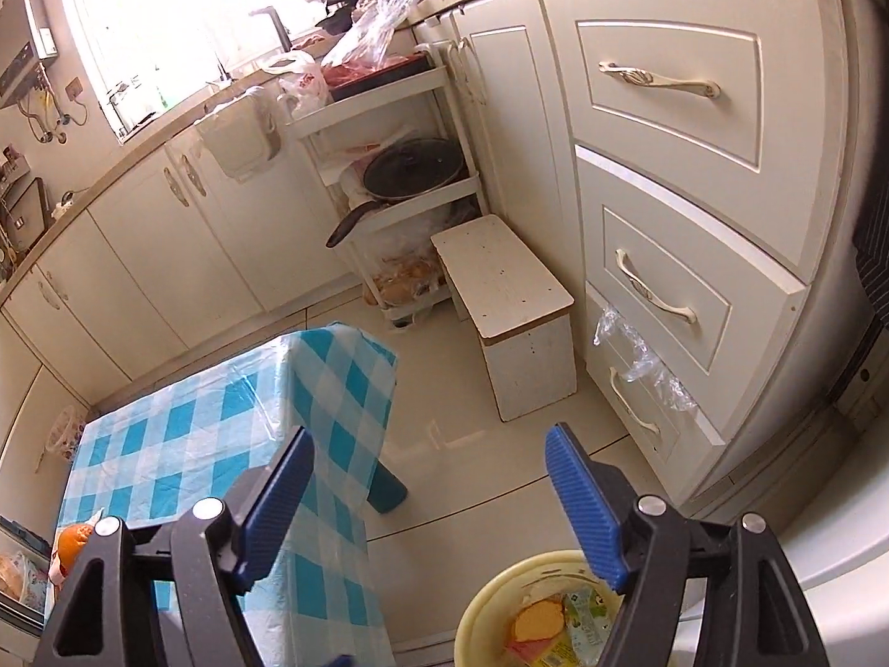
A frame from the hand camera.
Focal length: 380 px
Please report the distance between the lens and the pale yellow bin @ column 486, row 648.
34.1 centimeters
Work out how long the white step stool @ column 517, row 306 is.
43.8 centimeters
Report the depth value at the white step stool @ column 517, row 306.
63.0 centimeters
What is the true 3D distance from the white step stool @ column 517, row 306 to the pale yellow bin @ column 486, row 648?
51.9 centimeters
